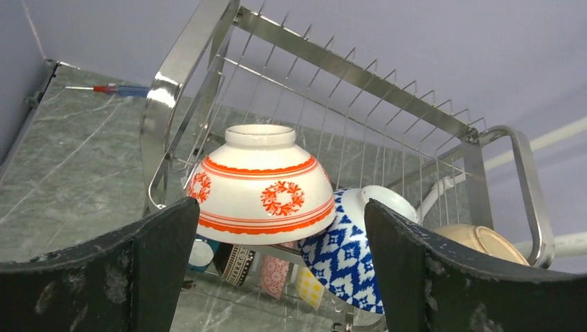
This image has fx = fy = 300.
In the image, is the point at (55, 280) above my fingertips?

No.

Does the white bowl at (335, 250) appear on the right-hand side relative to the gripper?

Yes.

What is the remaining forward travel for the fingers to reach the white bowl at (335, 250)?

The white bowl at (335, 250): 0.9 centimeters.

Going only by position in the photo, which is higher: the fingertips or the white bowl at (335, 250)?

In the photo, the fingertips appear higher than the white bowl at (335, 250).

